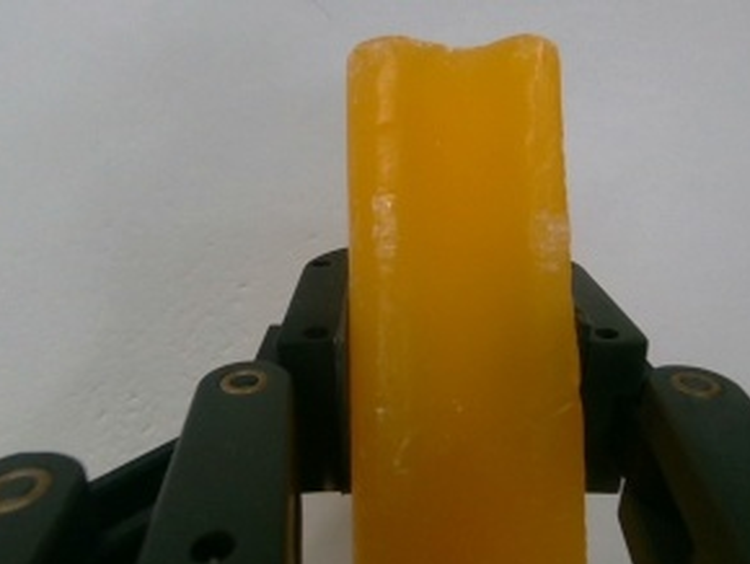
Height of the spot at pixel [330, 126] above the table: 0 cm
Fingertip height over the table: 5 cm
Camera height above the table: 15 cm
